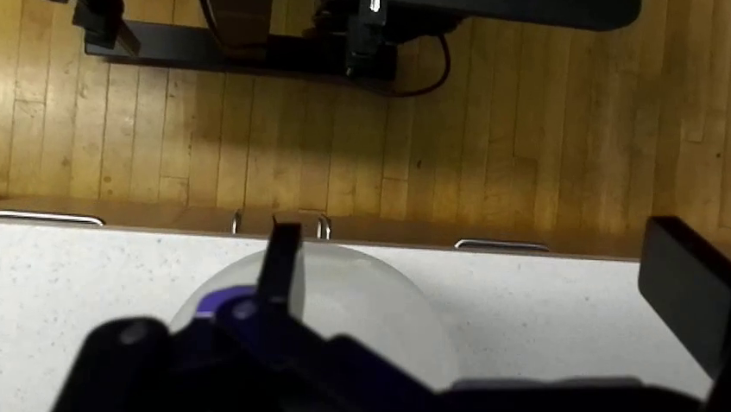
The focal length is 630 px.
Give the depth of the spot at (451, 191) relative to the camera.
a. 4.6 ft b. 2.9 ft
a
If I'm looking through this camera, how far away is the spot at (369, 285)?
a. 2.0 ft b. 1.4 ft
b
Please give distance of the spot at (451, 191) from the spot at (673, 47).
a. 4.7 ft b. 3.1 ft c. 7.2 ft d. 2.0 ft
d
